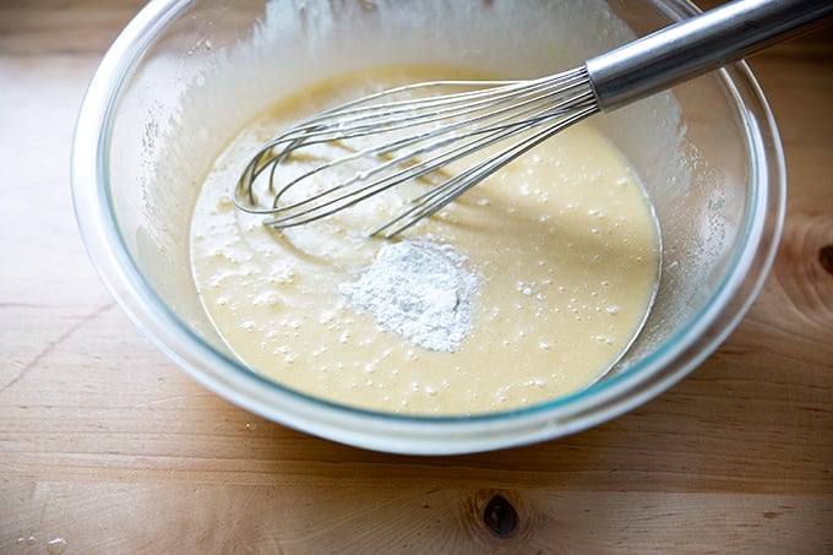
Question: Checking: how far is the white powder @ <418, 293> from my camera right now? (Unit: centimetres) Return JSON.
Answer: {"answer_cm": 44.9}

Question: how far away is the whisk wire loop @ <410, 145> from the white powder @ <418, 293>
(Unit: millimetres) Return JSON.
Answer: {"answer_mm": 63}

